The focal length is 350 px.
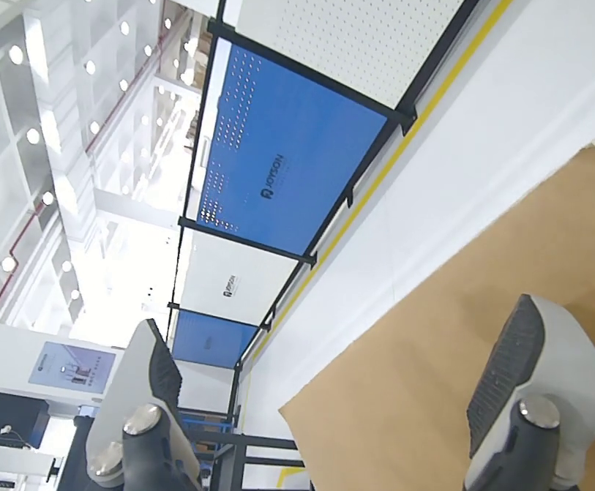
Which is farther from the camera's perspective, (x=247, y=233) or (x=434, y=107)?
(x=247, y=233)

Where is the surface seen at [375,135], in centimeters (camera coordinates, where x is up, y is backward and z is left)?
(66.8, -226.4, -47.8)

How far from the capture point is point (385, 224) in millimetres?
2132

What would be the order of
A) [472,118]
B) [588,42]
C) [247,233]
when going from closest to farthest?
[588,42]
[472,118]
[247,233]

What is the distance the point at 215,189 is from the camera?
2.705 m

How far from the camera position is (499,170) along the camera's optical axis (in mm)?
1309

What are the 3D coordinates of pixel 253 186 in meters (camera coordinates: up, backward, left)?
(0.384, -2.668, 0.327)

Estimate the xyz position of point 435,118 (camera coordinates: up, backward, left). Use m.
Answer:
(0.677, -1.913, -0.734)

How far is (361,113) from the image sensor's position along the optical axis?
7.108ft

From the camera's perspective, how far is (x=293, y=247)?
316.2 centimetres

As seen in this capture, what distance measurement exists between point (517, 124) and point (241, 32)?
1.390 metres

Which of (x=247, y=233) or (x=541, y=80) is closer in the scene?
(x=541, y=80)

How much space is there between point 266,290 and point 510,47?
9.304 feet

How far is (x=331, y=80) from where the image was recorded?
202.8 cm

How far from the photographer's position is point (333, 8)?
1770 mm

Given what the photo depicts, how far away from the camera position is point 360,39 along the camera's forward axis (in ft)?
6.115

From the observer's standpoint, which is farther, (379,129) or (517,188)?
(379,129)

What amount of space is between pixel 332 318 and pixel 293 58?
63.59 inches

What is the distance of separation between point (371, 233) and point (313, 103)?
2.806 ft

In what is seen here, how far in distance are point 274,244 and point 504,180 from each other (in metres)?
2.138

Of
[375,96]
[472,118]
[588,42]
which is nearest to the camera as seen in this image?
[588,42]

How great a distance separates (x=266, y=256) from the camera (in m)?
3.228

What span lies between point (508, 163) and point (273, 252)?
2199mm
